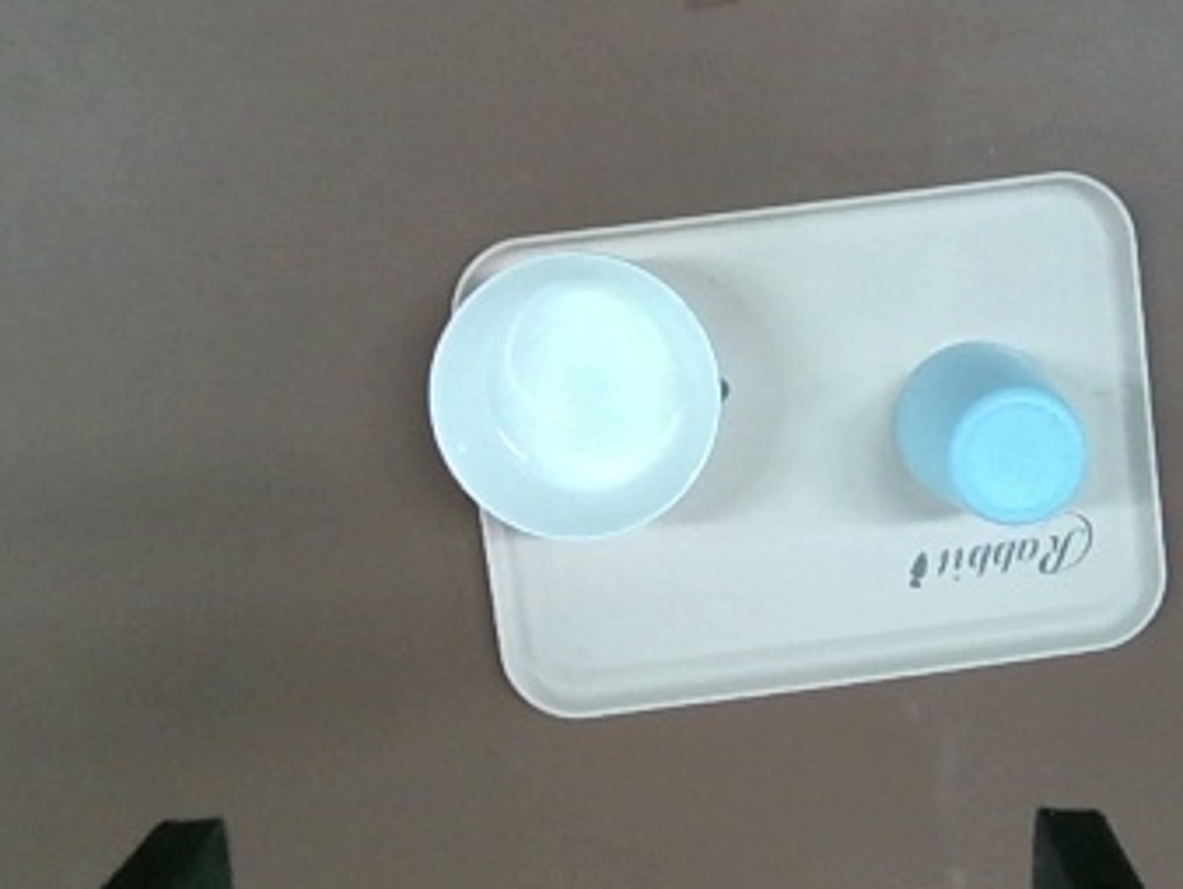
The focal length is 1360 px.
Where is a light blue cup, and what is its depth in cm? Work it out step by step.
Location: (988, 435)
Opposite edges: (924, 485), (1053, 389)
Size in pixels = sqrt((1053 - 924)^2 + (485 - 389)^2) = 161 px
Physical size ≈ 6.9 cm
Depth = focal length * physical size / size in pixels = 1360 * 6.9 / 161 = 58.3 cm
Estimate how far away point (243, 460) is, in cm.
60.9
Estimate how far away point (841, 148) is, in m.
0.61
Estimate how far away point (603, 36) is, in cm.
59.8
